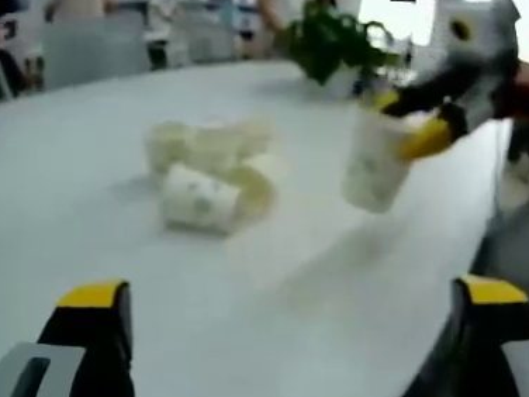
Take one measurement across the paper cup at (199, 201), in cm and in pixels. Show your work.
Actual size: about 6.2 cm
Opposite edges: (195, 226), (205, 174)
Size in pixels = sqrt((205 - 195)^2 + (226 - 174)^2) = 53 px
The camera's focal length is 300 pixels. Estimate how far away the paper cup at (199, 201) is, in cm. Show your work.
Depth = focal length * actual size / size in pixels = 300 * 6.2 / 53 = 35.1 cm
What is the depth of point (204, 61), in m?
2.56
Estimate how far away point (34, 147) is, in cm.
47.5
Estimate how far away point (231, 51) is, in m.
2.77
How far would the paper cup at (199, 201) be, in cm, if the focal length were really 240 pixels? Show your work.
Depth = focal length * actual size / size in pixels = 240 * 6.2 / 53 = 28.1 cm
